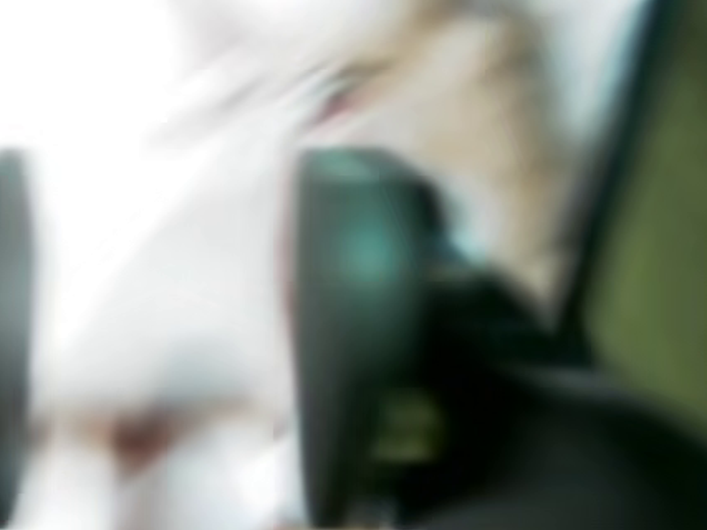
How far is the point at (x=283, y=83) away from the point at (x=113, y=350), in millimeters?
~85 mm

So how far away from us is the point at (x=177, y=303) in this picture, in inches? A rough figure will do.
~9 in

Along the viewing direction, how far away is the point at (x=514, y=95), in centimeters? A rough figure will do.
~29 cm

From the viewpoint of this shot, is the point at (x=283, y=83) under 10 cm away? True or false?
False

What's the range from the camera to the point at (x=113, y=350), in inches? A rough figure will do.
~8 in

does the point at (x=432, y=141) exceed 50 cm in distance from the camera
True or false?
False

